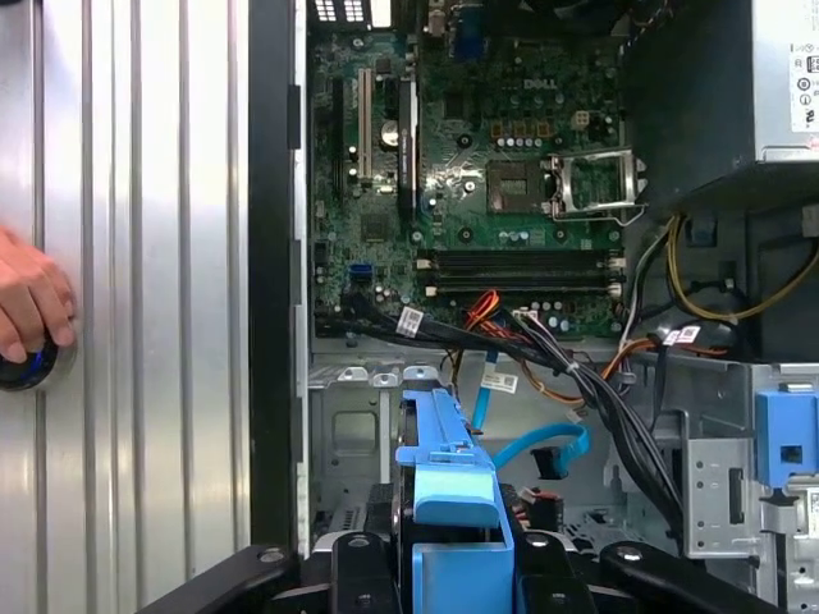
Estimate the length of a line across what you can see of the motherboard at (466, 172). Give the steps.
Actual size ≈ 21.4 cm
Opposite edges: (462, 318), (470, 49)
Apparent size = √((470 - 462)² + (318 - 49)²) = 269 px
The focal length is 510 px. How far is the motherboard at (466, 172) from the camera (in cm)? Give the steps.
Depth = focal length · actual size / apparent size = 510 · 21.4 / 269 = 40.6 cm
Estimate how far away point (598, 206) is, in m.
0.382
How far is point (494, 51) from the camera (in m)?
0.402
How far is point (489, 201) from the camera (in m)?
0.398
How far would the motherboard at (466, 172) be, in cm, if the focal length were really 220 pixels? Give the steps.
Depth = focal length · actual size / apparent size = 220 · 21.4 / 269 = 17.5 cm
